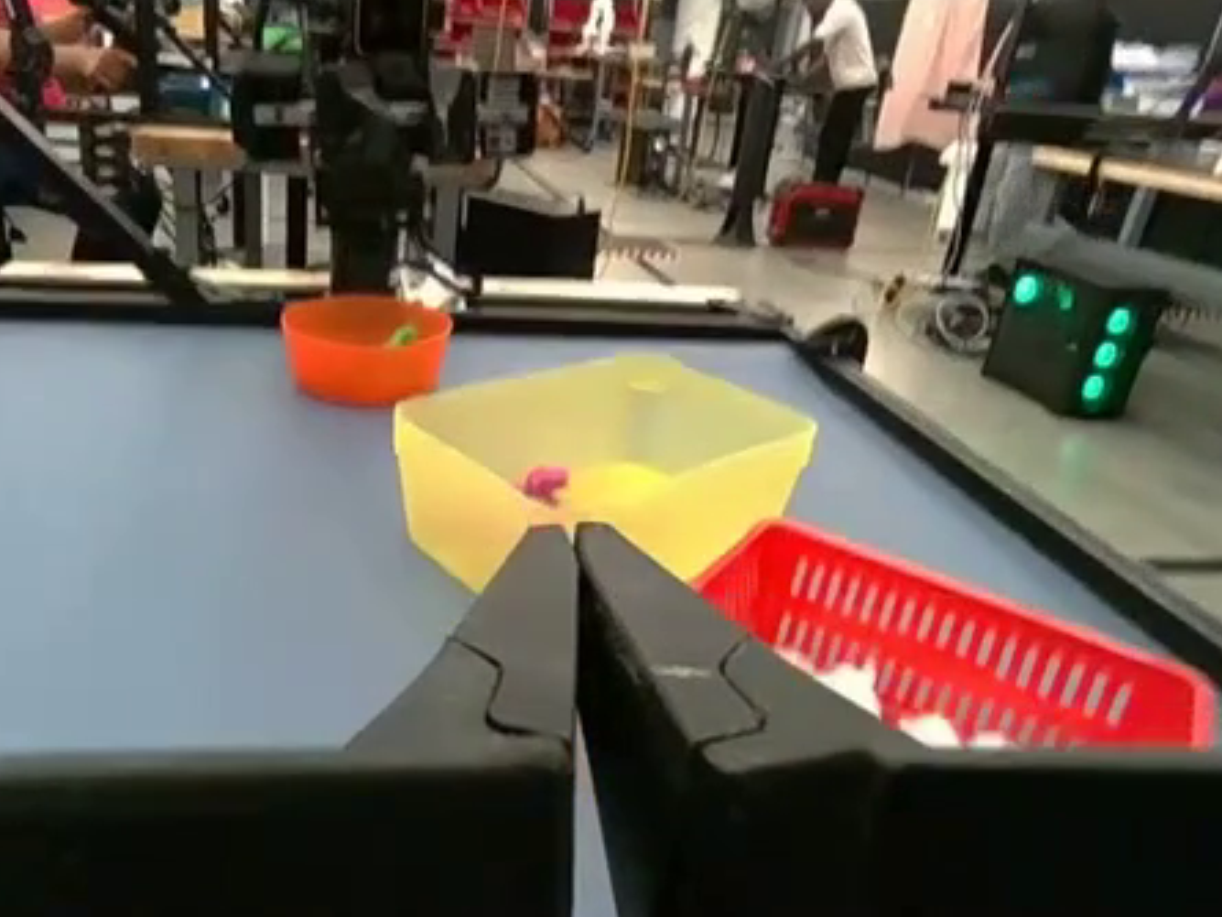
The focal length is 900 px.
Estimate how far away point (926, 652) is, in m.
0.335
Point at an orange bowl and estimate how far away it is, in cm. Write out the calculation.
Pixel: (352, 369)
Edge pixels: (286, 350), (446, 350)
Size in pixels = 446 - 286 = 160 px
True size ≈ 10.5 cm
Depth = focal length · true size / size in pixels = 900 · 10.5 / 160 = 59.1 cm
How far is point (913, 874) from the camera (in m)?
0.037
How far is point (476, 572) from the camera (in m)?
0.393
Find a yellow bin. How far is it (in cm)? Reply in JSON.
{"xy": [608, 404], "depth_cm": 51.7}
